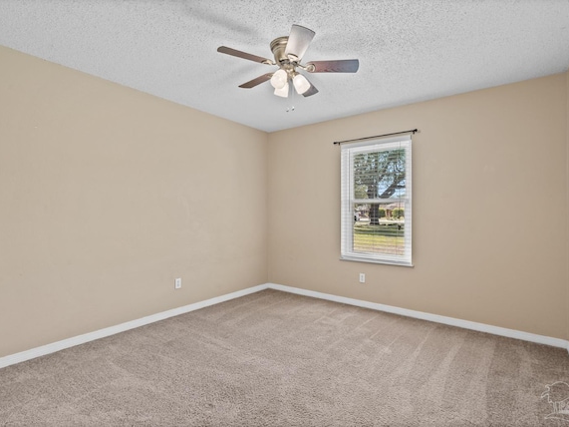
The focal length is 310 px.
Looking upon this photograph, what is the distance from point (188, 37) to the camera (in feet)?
7.90

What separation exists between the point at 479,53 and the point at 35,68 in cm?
382

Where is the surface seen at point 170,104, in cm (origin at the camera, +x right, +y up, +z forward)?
(-138, 133, 380)

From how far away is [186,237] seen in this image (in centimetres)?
399

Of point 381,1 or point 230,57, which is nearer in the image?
point 381,1

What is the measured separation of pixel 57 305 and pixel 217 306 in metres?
1.78

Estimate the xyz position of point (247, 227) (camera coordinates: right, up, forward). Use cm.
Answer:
(-57, -23, 483)

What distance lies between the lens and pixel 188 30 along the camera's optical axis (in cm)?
232

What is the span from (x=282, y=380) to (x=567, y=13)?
3.25 meters

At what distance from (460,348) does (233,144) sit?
12.4 ft

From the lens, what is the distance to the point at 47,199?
285 centimetres

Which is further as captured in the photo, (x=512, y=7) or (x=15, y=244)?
(x=15, y=244)

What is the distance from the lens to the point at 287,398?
2104 millimetres

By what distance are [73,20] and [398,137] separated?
10.9ft

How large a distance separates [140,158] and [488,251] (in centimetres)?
393

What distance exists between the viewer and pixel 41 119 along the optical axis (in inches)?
111

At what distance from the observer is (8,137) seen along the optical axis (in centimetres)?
264

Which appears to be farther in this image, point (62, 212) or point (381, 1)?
point (62, 212)

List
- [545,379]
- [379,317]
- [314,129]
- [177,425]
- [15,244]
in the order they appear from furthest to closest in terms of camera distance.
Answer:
[314,129]
[379,317]
[15,244]
[545,379]
[177,425]

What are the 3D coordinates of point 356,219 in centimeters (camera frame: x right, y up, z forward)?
(102, -9, 431)

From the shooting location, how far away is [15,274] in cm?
267

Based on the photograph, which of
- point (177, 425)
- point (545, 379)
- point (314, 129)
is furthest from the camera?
point (314, 129)

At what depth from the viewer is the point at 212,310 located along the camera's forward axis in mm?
3999
